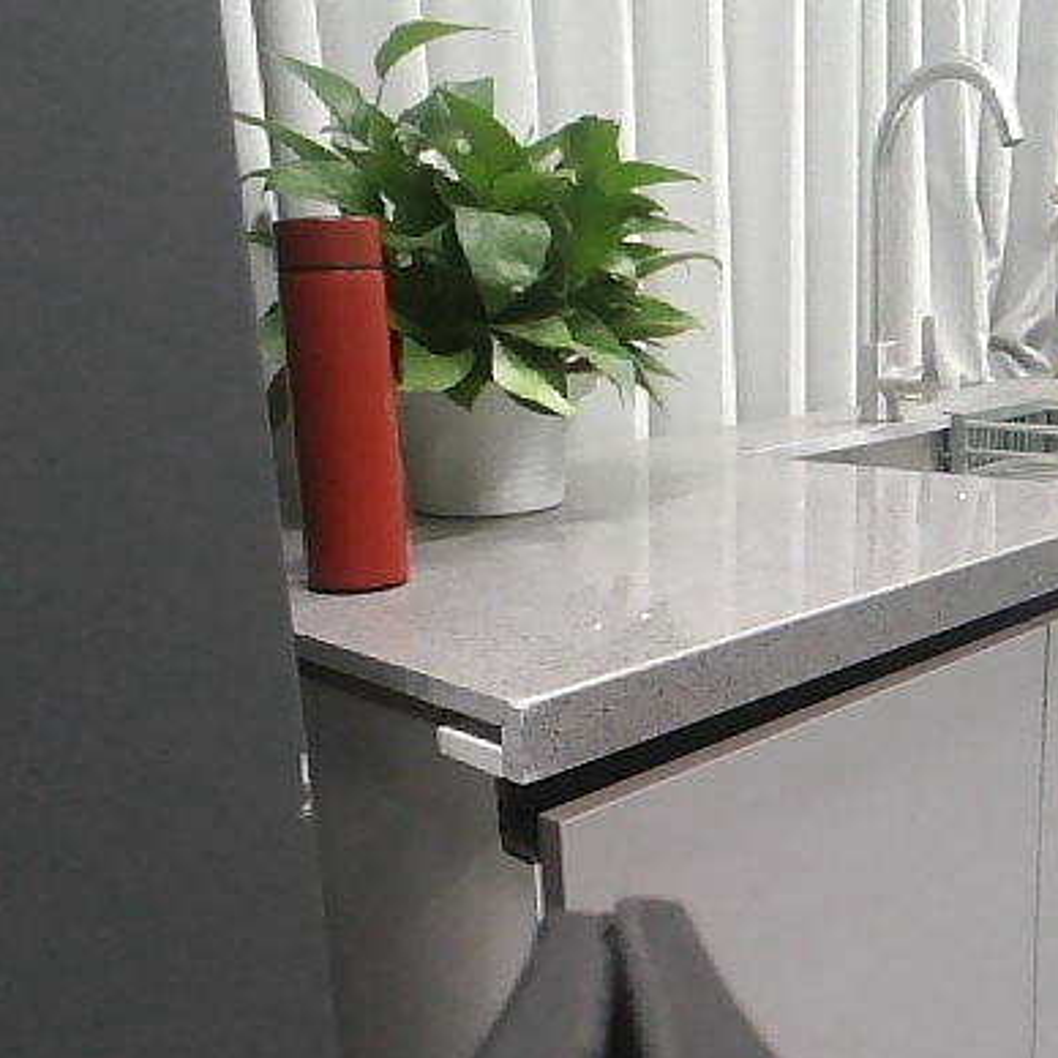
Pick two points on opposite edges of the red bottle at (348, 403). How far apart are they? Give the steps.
Physical size ~ 6.9 cm
Edge pixels: (292, 409), (395, 399)
Size in pixels = sqrt((395 - 292)**2 + (409 - 399)**2) = 103 px
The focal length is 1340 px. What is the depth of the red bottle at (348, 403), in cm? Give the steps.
Distance from the camera = focal length * physical size / size in pixels = 1340 * 6.9 / 103 = 89.8 cm
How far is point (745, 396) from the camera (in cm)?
176.0
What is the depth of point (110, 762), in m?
0.48
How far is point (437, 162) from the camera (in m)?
1.15
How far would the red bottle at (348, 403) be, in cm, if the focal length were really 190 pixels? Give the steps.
Distance from the camera = focal length * physical size / size in pixels = 190 * 6.9 / 103 = 12.7 cm
